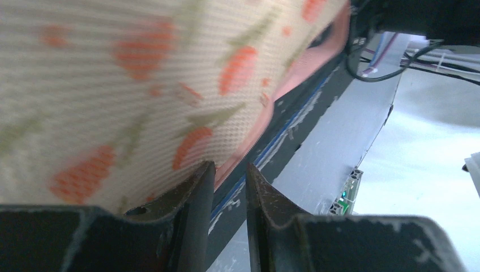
Robot, how far forward along the tool axis is the pink edging at (240, 149) from your fingertips? Use a full sentence. -> Projected onto the approach axis, the distance from the fingertips to the pink edging at (240, 149) comes to 1.0 inches.
